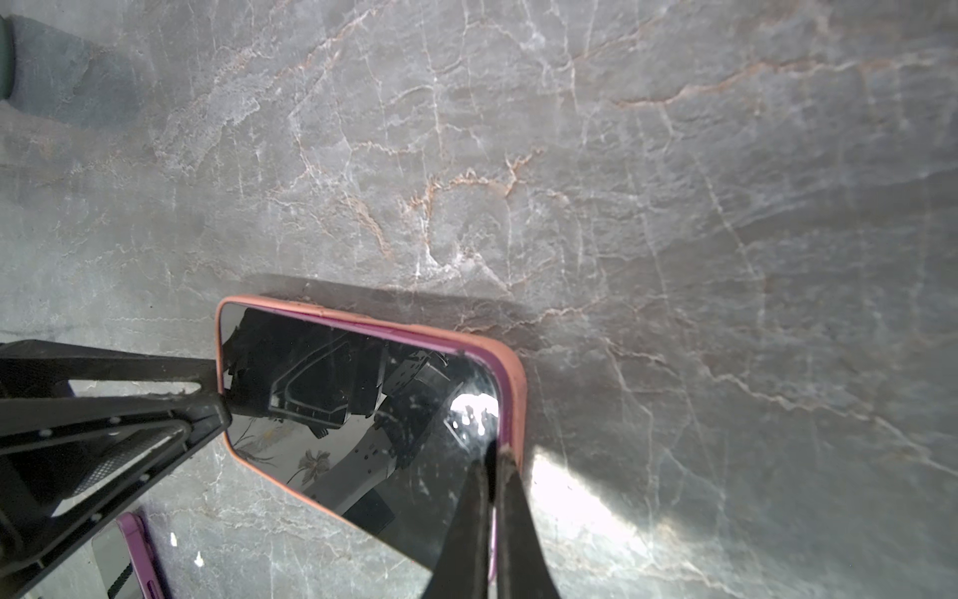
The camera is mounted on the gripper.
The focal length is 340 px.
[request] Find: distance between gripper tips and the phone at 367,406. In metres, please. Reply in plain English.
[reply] From the end effector fingertips to the phone at 367,406 it is 0.052 m.
